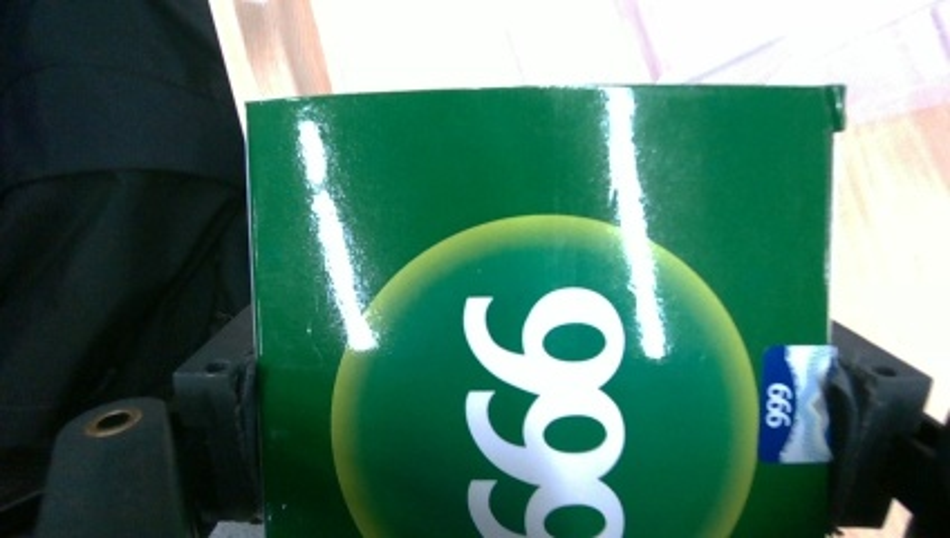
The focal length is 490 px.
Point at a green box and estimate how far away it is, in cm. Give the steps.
Pixel: (543, 249)
Edges: (257, 314), (826, 310)
Apparent span = sqrt((826 - 257)^2 + (314 - 310)^2) = 569 px
True span: about 7.9 cm
Distance from the camera = focal length * true span / apparent span = 490 * 7.9 / 569 = 6.8 cm
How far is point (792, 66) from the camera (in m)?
0.299
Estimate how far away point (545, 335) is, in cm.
6.6
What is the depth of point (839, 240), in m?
0.288
